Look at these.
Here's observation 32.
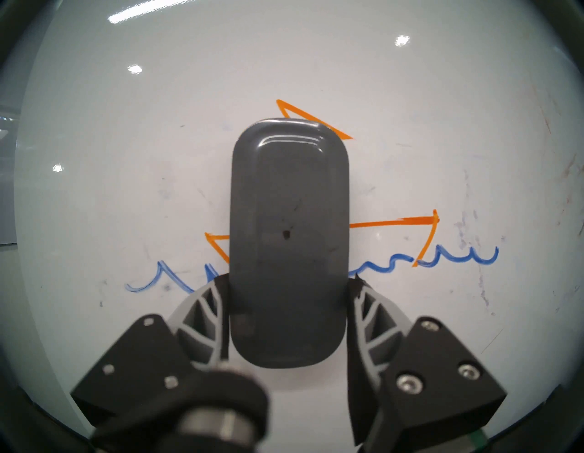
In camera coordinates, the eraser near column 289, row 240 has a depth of 10.8 cm.
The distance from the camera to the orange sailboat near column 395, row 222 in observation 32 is 13.3 cm.
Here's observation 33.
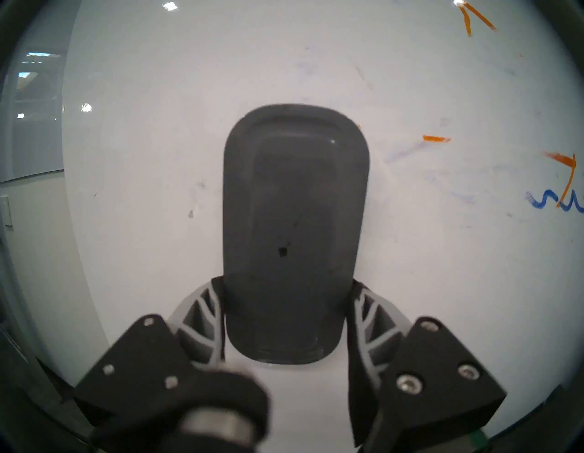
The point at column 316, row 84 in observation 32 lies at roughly 12.8 cm from the camera.
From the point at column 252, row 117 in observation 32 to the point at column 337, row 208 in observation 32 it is 7.5 cm.
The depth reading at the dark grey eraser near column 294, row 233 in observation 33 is 9.4 cm.
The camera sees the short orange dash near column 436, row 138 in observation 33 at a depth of 9.6 cm.
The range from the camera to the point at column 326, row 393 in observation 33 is 14.5 cm.
